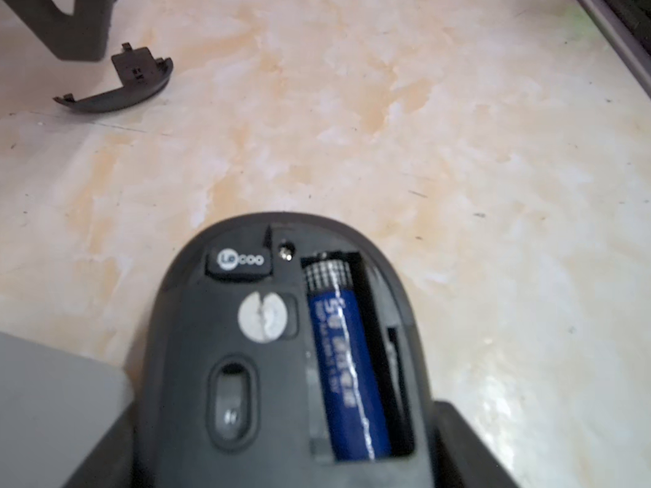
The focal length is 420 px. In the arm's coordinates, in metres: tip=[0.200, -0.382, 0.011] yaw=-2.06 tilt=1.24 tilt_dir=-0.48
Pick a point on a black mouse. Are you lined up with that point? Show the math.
Black mouse: pixel (233, 480)
Where the gripper would land if lowered straight down: (287, 428)
Error right in the picture ~ -0.009 m
Error up in the picture ~ -0.014 m
Picture right, in the arm's axes = (cos(yaw), sin(yaw)) = (cos(-2.06), sin(-2.06)) = (-0.470, -0.883)
Picture up, in the arm's axes = (-sin(yaw), cos(yaw)) = (0.883, -0.470)
Move = error right * picture right + error up * picture up = -0.009 * (-0.470, -0.883) + (-0.014) * (0.883, -0.470) = (-0.008, 0.015) m
Target = tip + move = (0.200, -0.382) + (-0.008, 0.015) = (0.192, -0.367) m
Distance to move = sqrt((-0.008)**2 + 0.015**2) = 0.017 m
Lined up (within 0.02 m)? 0.017 < 0.02, so yes
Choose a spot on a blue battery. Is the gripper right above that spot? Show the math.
Blue battery: pixel (347, 372)
Where the gripper would land if lowered straight down: (287, 428)
Error right in the picture ~ 0.013 m
Error up in the picture ~ 0.003 m
Picture right, in the arm's axes = (cos(yaw), sin(yaw)) = (cos(-2.06), sin(-2.06)) = (-0.470, -0.883)
Picture up, in the arm's axes = (-sin(yaw), cos(yaw)) = (0.883, -0.470)
Move = error right * picture right + error up * picture up = 0.013 * (-0.470, -0.883) + 0.003 * (0.883, -0.470) = (-0.003, -0.013) m
Target = tip + move = (0.200, -0.382) + (-0.003, -0.013) = (0.197, -0.395) m
Distance to move = sqrt((-0.003)**2 + (-0.013)**2) = 0.013 m
Lined up (within 0.02 m)? 0.013 < 0.02, so yes
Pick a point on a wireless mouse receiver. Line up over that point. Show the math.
Wireless mouse receiver: pixel (242, 261)
Where the gripper would land if lowered straight down: (287, 428)
Error right in the picture ~ -0.008 m
Error up in the picture ~ 0.024 m
Picture right, in the arm's axes = (cos(yaw), sin(yaw)) = (cos(-2.06), sin(-2.06)) = (-0.470, -0.883)
Picture up, in the arm's axes = (-sin(yaw), cos(yaw)) = (0.883, -0.470)
Move = error right * picture right + error up * picture up = -0.008 * (-0.470, -0.883) + 0.024 * (0.883, -0.470) = (0.025, -0.004) m
Target = tip + move = (0.200, -0.382) + (0.025, -0.004) = (0.225, -0.386) m
Distance to move = sqrt(0.025**2 + (-0.004)**2) = 0.025 m
Lined up before the move (within 0.02 m)? 0.025 >= 0.02, so no
